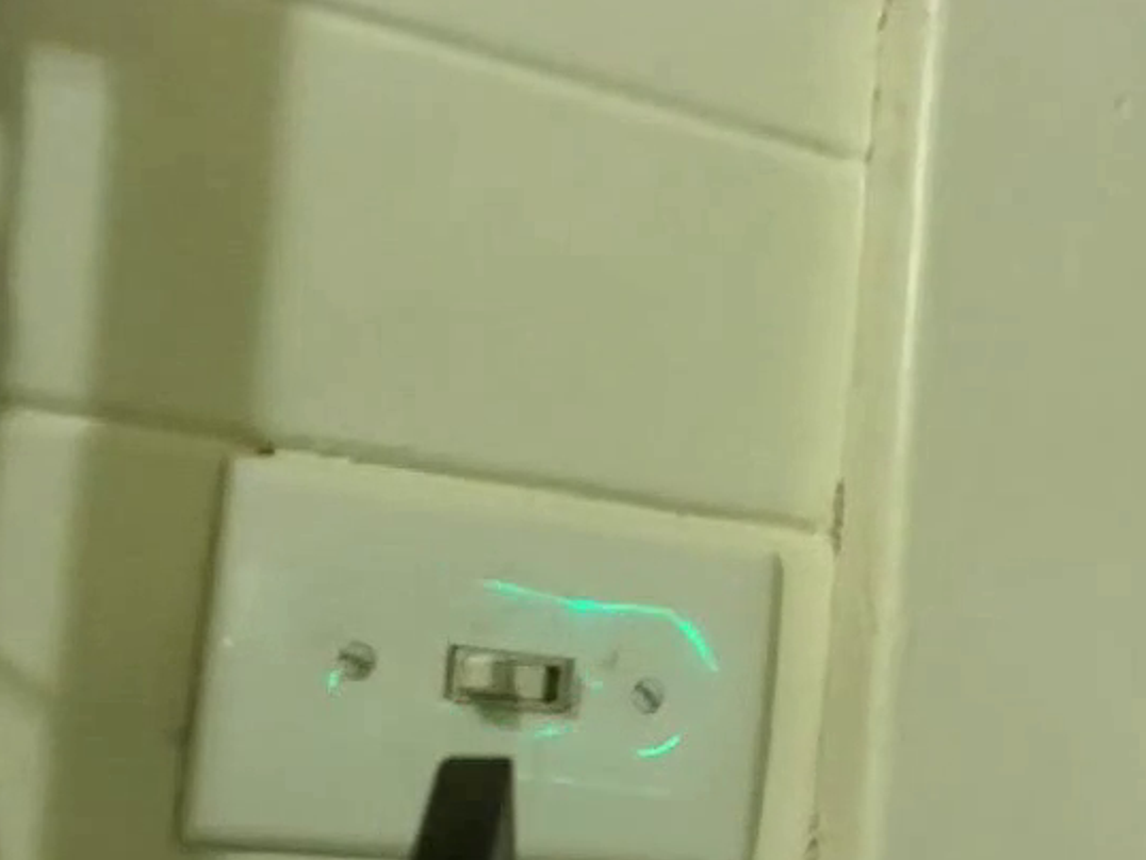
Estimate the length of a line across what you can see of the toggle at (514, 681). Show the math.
Real size: about 2.6 cm
Edge pixels: (445, 673), (574, 689)
Size in the image = sqrt((574 - 445)^2 + (689 - 673)^2) = 130 px
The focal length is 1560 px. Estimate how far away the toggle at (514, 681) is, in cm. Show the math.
Distance from the camera = focal length * real size / size in the image = 1560 * 2.6 / 130 = 31.2 cm
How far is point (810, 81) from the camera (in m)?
0.341
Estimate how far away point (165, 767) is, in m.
0.279
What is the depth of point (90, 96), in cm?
27.6
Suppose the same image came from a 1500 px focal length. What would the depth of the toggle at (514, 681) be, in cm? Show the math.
Distance from the camera = focal length * real size / size in the image = 1500 * 2.6 / 130 = 30.0 cm
